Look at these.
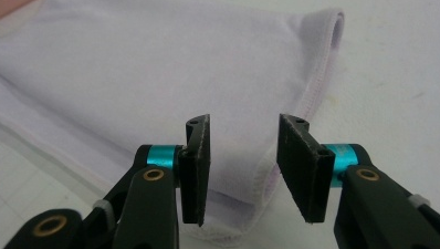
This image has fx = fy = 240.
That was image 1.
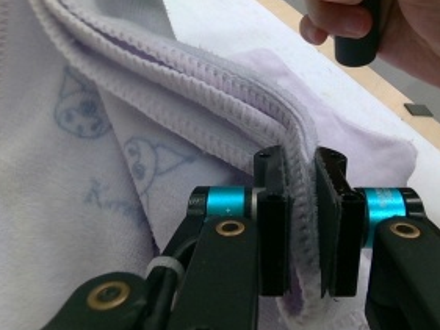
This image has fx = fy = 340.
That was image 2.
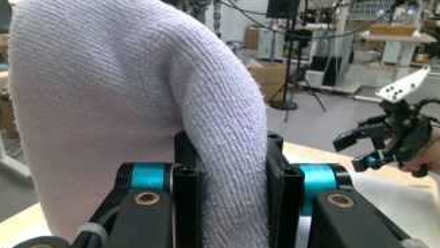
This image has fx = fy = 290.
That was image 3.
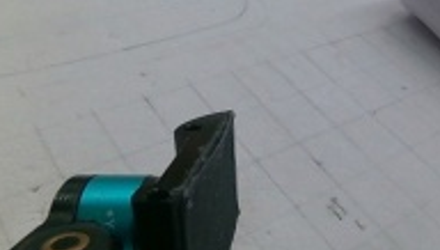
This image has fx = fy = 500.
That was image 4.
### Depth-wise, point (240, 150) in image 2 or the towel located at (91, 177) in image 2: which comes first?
point (240, 150) in image 2

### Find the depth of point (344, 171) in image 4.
0.180 metres

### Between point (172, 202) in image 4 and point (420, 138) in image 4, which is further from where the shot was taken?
point (420, 138) in image 4

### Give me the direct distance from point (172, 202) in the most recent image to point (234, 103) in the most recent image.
0.132 metres

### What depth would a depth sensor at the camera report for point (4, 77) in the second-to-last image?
1.297 metres

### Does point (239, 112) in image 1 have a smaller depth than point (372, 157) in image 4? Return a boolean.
true

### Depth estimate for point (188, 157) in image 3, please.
0.085 metres

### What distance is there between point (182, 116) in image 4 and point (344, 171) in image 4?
0.065 metres

